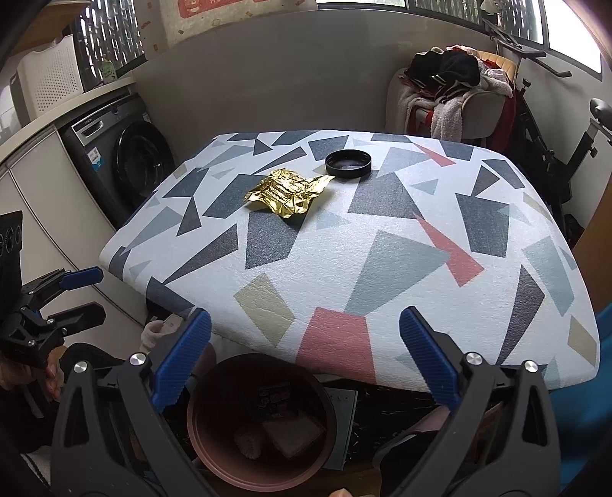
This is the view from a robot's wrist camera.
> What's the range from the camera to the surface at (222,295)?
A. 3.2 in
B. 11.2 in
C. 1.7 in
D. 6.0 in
B
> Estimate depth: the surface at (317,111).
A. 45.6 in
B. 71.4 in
A
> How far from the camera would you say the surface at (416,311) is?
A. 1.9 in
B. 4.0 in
B
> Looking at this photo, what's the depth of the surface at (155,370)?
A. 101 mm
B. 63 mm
B
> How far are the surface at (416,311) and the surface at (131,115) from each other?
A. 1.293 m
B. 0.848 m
A
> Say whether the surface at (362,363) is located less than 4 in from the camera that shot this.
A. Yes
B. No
B
